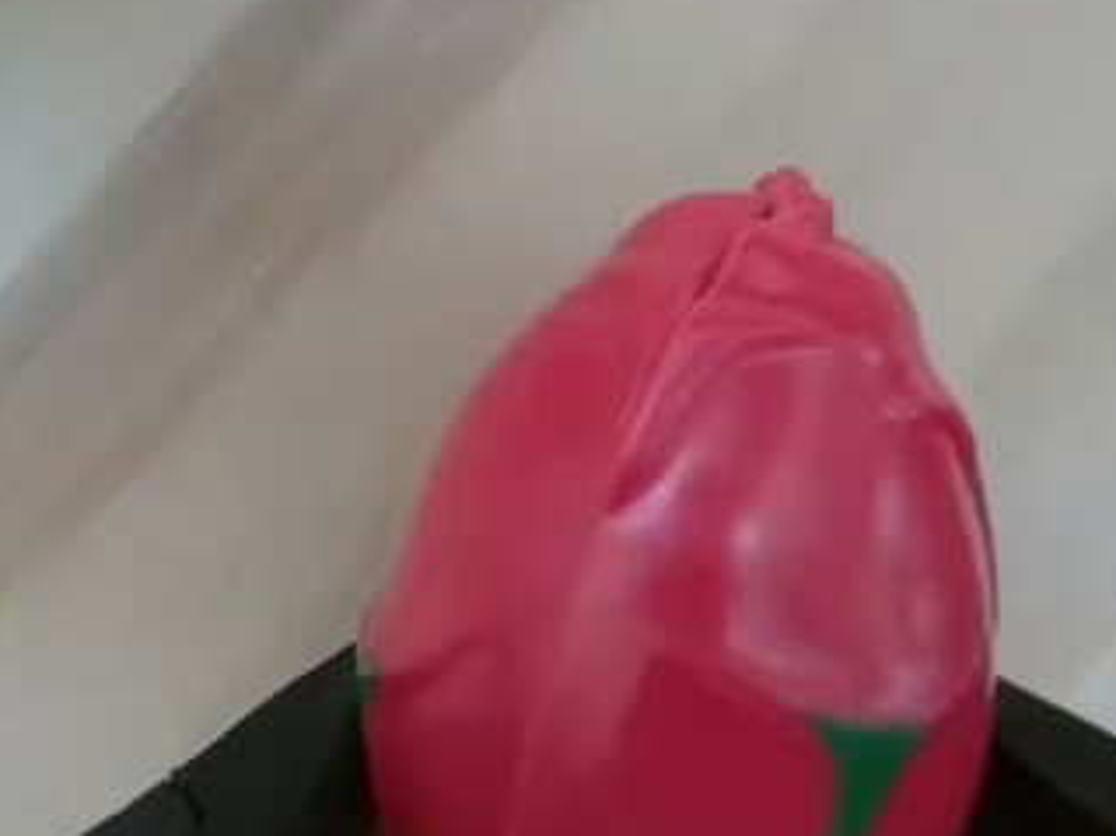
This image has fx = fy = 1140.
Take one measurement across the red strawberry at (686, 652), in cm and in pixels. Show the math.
True span ≈ 4.8 cm
Opposite edges: (377, 800), (986, 509)
Span in the image = sqrt((986 - 377)^2 + (800 - 509)^2) = 675 px
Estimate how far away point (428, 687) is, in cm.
7.7
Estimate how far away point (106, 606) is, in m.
0.129
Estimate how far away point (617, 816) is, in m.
0.071
